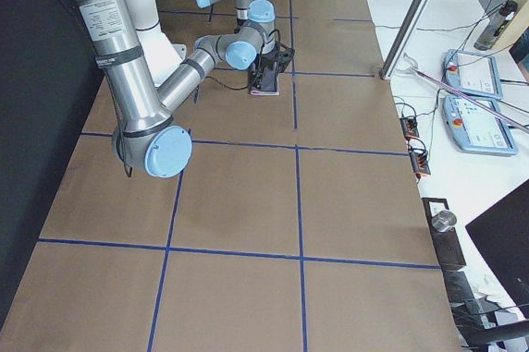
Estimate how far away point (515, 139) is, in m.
1.367
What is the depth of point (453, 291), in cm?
101.7
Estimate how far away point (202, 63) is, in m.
0.969
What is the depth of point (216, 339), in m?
0.884
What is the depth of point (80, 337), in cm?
88.8
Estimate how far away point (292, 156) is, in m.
1.216
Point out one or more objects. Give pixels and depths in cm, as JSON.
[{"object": "dark water bottle", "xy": [506, 12], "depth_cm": 156.3}, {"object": "metal cup", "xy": [442, 221], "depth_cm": 107.8}, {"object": "aluminium frame post", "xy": [416, 15], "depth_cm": 118.5}, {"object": "black monitor", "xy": [500, 233], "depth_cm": 88.4}]
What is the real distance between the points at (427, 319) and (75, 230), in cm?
103.7
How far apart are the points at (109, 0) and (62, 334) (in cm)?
82.7
